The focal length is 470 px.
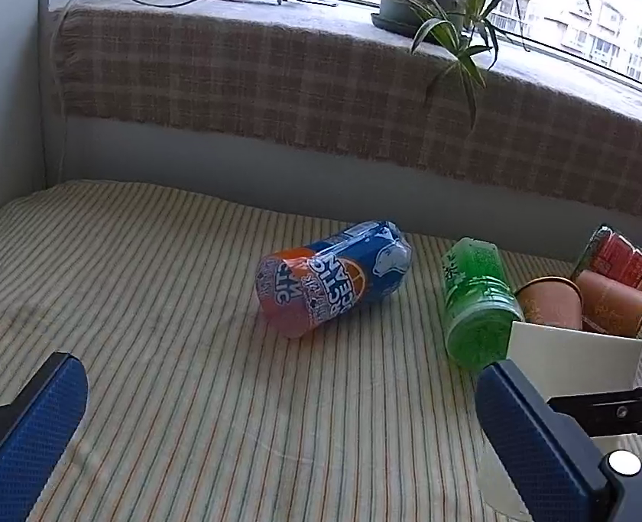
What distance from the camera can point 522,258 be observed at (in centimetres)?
58.1

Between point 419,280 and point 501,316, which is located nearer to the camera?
point 501,316

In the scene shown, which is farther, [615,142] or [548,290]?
[615,142]

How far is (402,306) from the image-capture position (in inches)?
17.39

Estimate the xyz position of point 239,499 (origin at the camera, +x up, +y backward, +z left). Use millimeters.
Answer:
(-145, -255, 46)

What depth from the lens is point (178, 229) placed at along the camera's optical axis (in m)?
0.481

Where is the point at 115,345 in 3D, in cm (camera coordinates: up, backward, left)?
(-6.6, -33.2, 15.6)

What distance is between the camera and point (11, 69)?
39.7cm

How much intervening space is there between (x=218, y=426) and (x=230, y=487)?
0.047m

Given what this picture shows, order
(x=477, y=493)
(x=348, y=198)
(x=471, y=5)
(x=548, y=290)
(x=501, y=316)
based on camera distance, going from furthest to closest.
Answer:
(x=348, y=198)
(x=471, y=5)
(x=548, y=290)
(x=501, y=316)
(x=477, y=493)

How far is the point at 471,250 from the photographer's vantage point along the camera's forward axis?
0.430 meters

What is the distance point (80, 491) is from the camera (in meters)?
0.228

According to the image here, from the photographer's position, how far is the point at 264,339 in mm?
373

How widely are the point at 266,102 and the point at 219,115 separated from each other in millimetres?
55

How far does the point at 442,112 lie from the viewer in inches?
19.18

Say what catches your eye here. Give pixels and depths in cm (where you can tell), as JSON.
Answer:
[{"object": "window ledge", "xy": [352, 88]}, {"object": "red packet", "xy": [624, 260], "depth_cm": 43.5}, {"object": "striped table", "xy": [199, 432], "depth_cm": 28.7}, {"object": "green bottle", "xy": [478, 309], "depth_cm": 34.5}, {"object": "cup", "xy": [552, 303], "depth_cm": 37.1}]

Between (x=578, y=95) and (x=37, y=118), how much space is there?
66.2 centimetres

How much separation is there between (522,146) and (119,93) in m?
0.472
